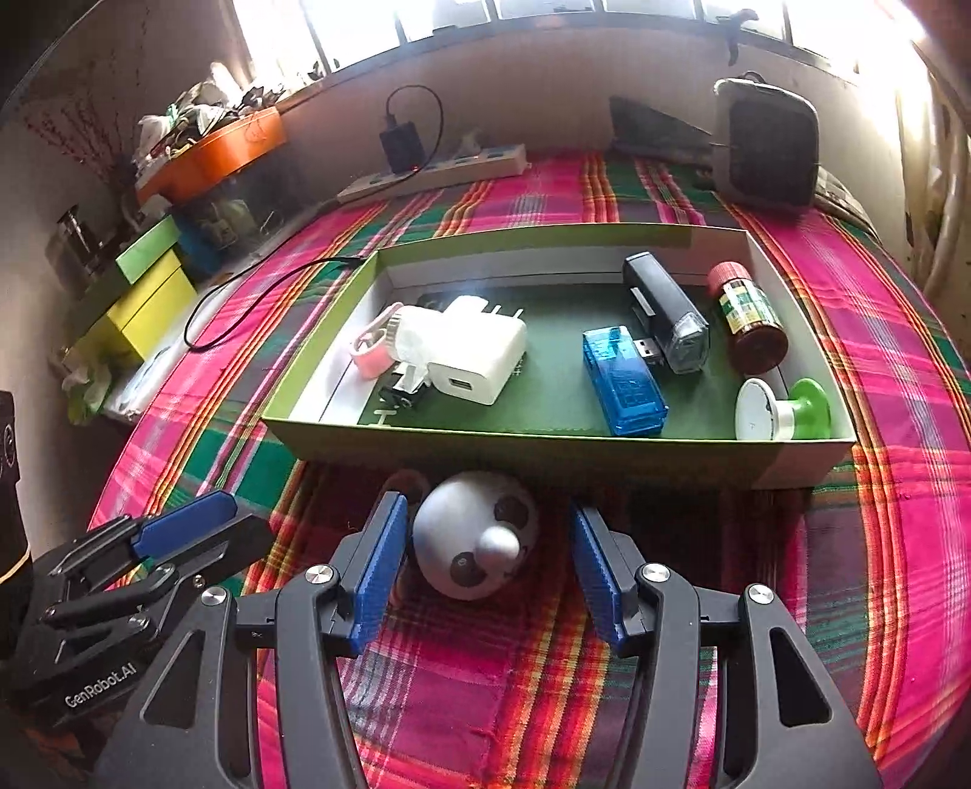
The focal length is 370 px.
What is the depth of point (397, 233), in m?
0.32
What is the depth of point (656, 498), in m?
0.12
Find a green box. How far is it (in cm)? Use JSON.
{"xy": [507, 267], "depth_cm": 22.1}
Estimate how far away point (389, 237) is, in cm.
32.6
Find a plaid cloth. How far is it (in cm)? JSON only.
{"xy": [500, 691], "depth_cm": 9.6}
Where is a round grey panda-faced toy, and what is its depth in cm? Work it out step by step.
Pixel: (477, 527)
Endpoints: (428, 496), (518, 568)
Apparent size = √((518 − 428)² + (568 − 496)²) = 115 px
Physical size ≈ 3.6 cm
Depth = focal length × physical size ÷ apparent size = 370 × 3.6 ÷ 115 = 11.6 cm
